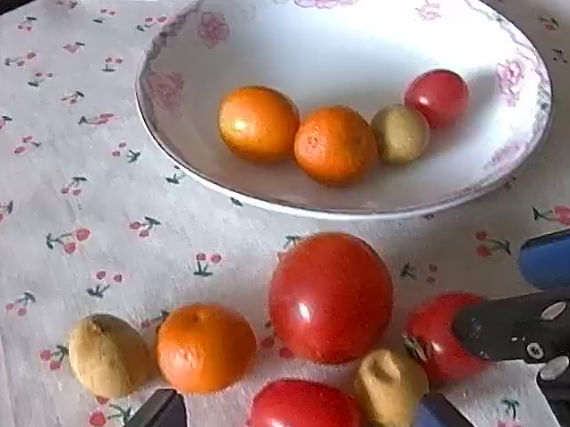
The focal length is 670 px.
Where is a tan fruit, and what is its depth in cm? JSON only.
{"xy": [401, 133], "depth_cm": 26.6}
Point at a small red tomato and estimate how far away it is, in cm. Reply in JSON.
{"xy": [437, 97], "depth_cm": 27.8}
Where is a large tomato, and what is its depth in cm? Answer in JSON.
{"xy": [329, 298], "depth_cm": 20.3}
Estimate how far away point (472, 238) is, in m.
0.27
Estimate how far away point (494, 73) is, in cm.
30.5
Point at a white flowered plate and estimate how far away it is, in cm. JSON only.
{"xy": [531, 115], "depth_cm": 27.1}
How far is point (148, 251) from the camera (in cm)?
26.3
